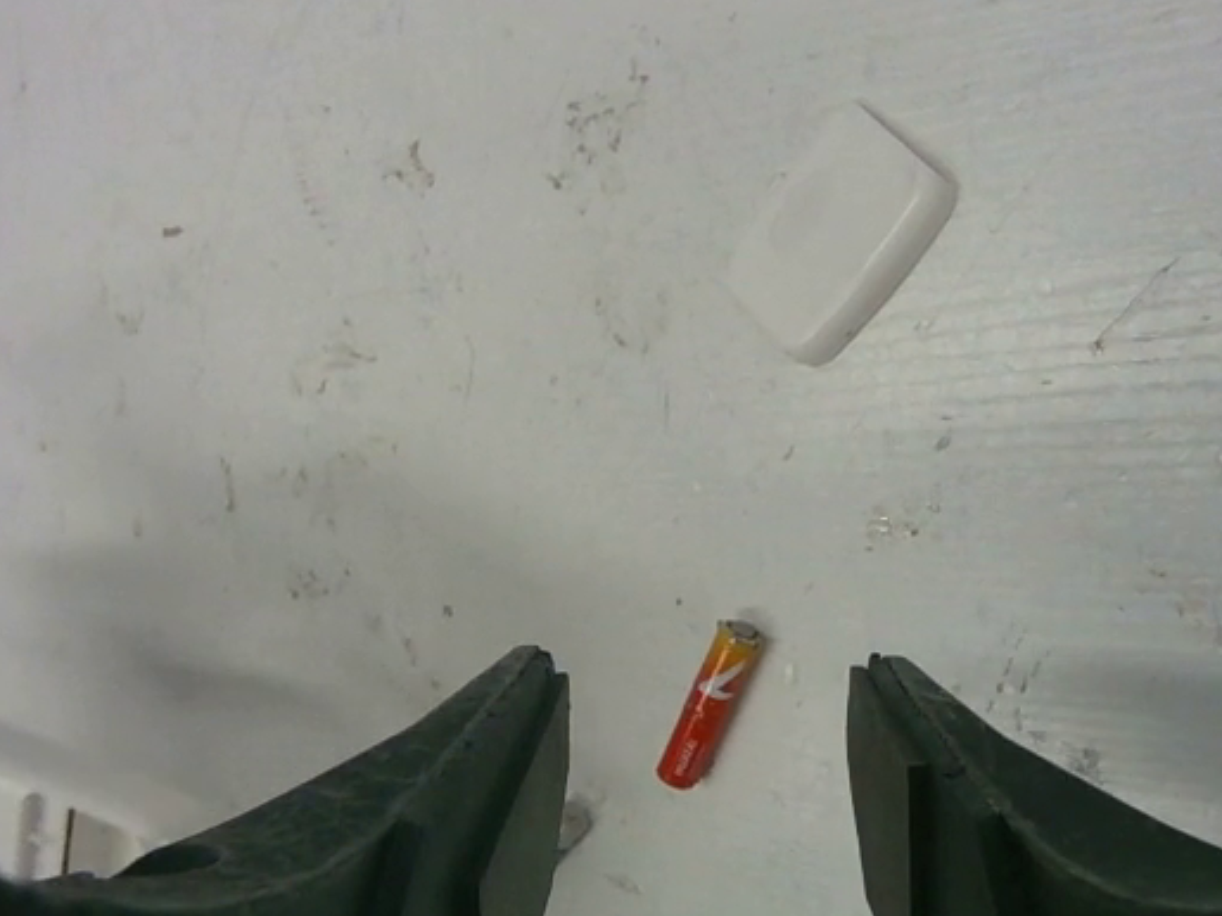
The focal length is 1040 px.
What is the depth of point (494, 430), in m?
0.284
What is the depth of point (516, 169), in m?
0.275
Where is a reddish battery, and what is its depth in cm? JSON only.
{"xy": [736, 644], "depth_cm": 23.5}
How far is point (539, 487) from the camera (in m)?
0.277
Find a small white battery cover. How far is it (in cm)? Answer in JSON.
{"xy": [855, 210], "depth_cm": 21.9}
